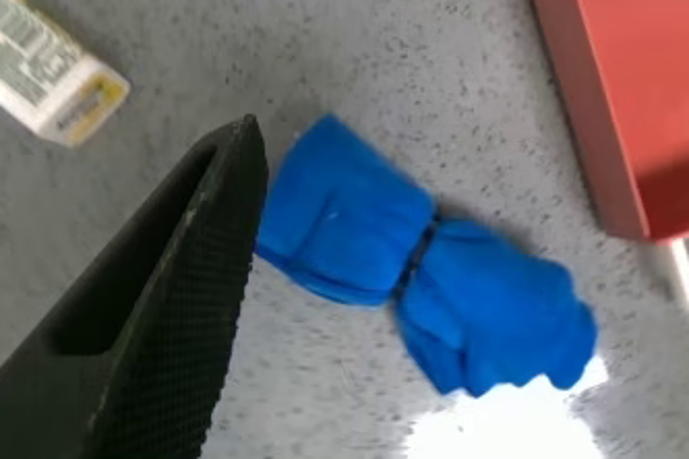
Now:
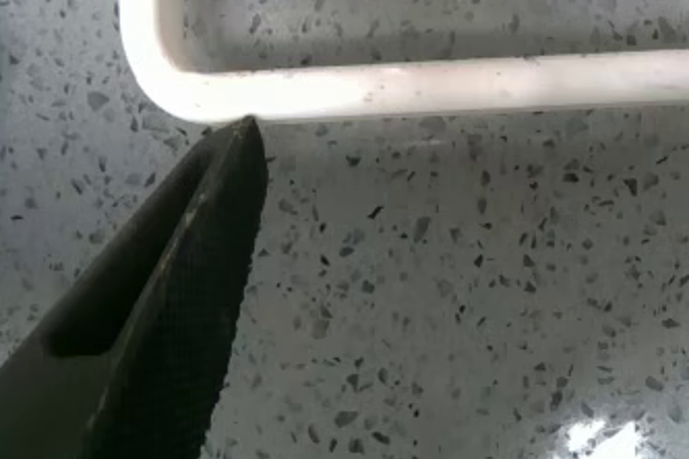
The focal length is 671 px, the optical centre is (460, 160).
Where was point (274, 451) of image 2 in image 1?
out of view
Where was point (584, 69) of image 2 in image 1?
out of view
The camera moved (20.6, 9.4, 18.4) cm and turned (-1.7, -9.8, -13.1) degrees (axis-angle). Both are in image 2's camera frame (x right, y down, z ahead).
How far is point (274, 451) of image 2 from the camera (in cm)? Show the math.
Same point in image 1: out of view, so can't triangulate
Estimated depth ~ 15.5 cm
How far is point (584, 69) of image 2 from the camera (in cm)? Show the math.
Same point in image 1: out of view, so can't triangulate
Estimated depth ~ 11.6 cm
